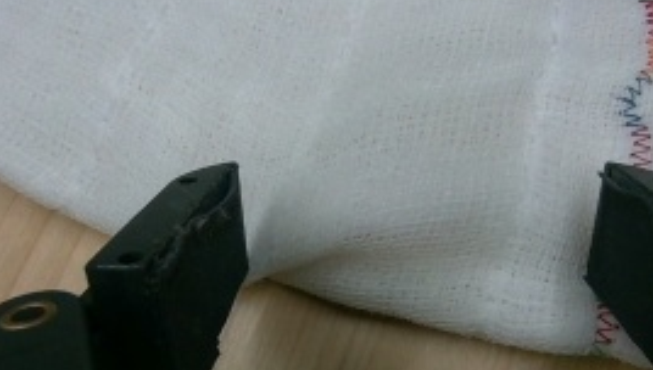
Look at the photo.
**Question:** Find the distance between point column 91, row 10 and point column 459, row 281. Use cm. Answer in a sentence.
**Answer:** Taking depth into account, point column 91, row 10 and point column 459, row 281 are 10.9 centimetres apart.

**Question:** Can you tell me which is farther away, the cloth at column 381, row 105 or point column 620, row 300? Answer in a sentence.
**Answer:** Of the two, the cloth at column 381, row 105 and point column 620, row 300, the farther is the cloth at column 381, row 105.

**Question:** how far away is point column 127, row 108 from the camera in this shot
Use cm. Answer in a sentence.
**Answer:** The z-distance from the camera to point column 127, row 108 is 12.8 centimetres.

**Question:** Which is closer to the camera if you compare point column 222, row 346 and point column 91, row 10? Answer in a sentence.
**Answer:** Of point column 222, row 346 and point column 91, row 10, the one in front from the camera's view is point column 222, row 346.

